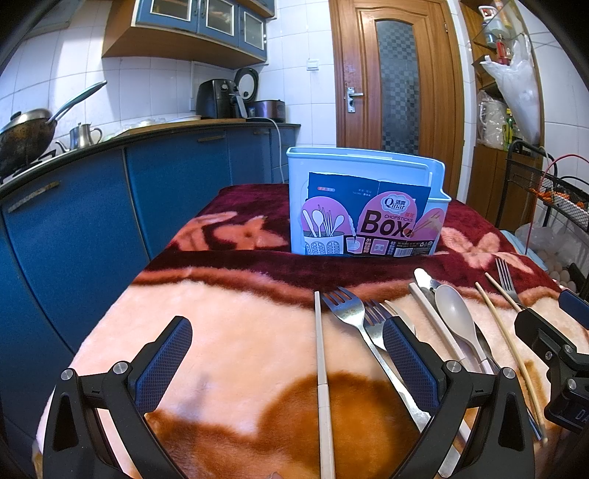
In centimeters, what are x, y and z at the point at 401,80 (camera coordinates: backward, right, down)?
(-99.1, 70.0, -107.2)

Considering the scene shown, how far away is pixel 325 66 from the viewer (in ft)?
3.693

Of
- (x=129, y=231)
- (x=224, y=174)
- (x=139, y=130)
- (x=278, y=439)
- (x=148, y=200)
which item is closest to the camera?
(x=278, y=439)

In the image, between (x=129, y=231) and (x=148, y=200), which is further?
(x=148, y=200)

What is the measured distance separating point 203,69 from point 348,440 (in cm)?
173.6

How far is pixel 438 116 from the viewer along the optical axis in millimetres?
1009

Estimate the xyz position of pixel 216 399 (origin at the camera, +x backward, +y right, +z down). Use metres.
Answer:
(-0.111, -0.044, 0.089)

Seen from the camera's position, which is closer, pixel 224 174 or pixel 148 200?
pixel 148 200

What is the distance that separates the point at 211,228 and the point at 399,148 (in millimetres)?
1376

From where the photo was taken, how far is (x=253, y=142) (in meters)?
1.010

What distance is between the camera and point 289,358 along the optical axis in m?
0.139

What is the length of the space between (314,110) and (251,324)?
155.3 centimetres

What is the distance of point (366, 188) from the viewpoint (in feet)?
0.631

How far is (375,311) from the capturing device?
0.164 meters

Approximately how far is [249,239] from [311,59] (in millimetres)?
1539

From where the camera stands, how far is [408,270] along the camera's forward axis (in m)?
0.215

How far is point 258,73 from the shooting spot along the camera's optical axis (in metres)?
1.287

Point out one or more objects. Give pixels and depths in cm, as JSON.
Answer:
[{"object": "cream chopstick", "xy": [322, 369], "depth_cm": 12.8}, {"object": "grey spoon", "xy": [455, 317], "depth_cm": 14.0}, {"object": "pale blue utensil box", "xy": [369, 173], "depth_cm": 19.9}]
